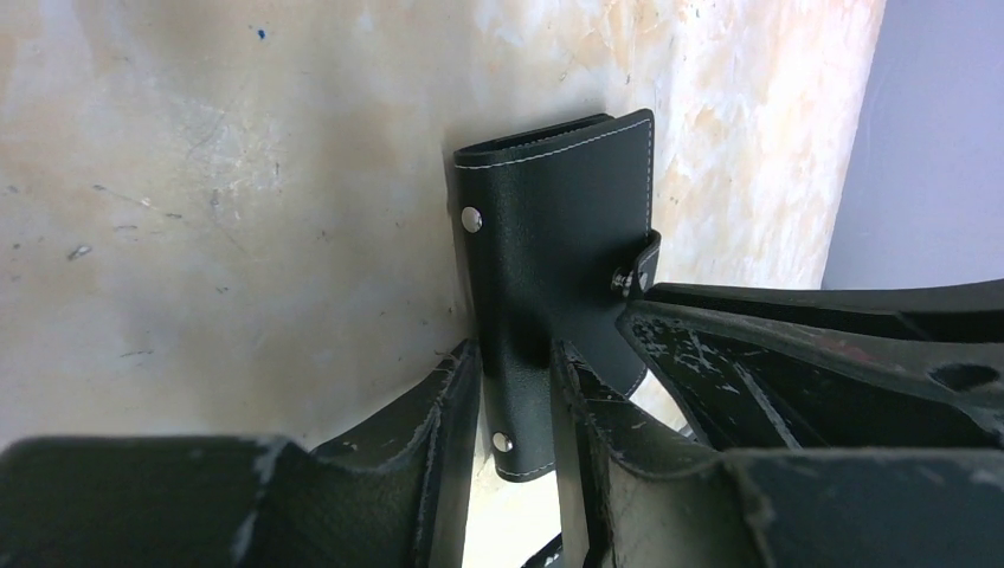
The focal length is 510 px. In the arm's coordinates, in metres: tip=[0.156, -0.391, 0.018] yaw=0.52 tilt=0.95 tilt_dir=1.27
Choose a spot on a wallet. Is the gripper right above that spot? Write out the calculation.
Wallet: at (552, 182)
Spot straight below the gripper: (510, 350)
Offset right in the image ≈ 0.010 m
Offset up in the image ≈ 0.048 m
Image right, in the arm's axes = (cos(yaw), sin(yaw)) = (cos(0.52), sin(0.52)) = (0.868, 0.497)
Image up, in the arm's axes = (-sin(yaw), cos(yaw)) = (-0.497, 0.868)
Move = offset right * image right + offset up * image up = 0.010 * (0.868, 0.497) + 0.048 * (-0.497, 0.868) = (-0.015, 0.047) m
Target = tip + move = (0.156, -0.391) + (-0.015, 0.047) = (0.141, -0.344) m
Length of the move = sqrt((-0.015)^2 + 0.047^2) = 0.049 m
Lined up (within 0.02 m)? 0.049 >= 0.02, so no
